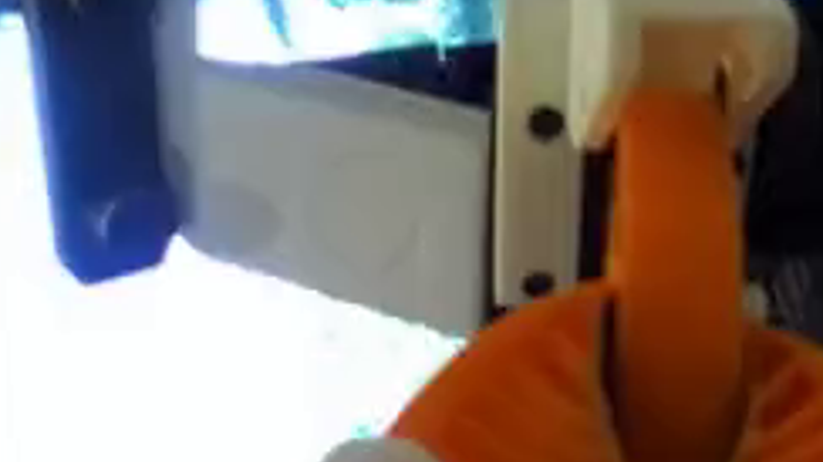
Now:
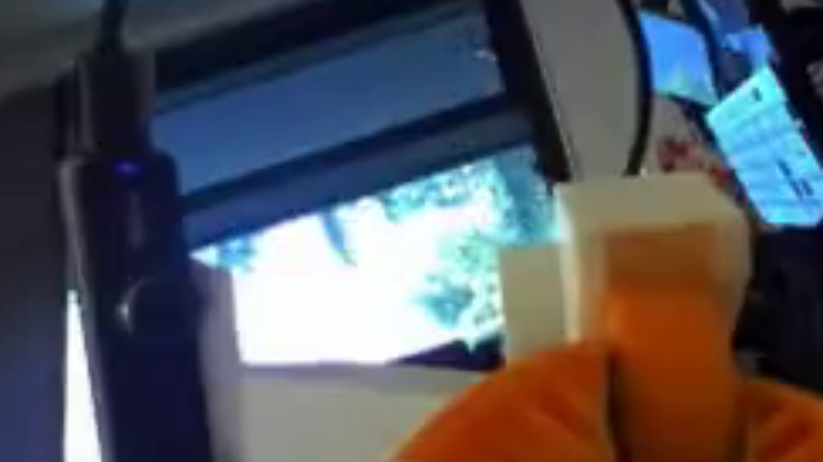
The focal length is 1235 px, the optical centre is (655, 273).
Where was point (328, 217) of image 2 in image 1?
out of view
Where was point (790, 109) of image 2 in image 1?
out of view
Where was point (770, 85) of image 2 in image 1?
out of view
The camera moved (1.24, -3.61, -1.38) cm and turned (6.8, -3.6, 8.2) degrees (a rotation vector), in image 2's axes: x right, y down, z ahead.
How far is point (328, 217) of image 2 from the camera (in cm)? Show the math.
In image 1: out of view, so can't triangulate
Depth by eye ≈ 159.5 cm
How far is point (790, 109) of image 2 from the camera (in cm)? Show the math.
In image 1: out of view, so can't triangulate
Depth by eye ≈ 67.8 cm
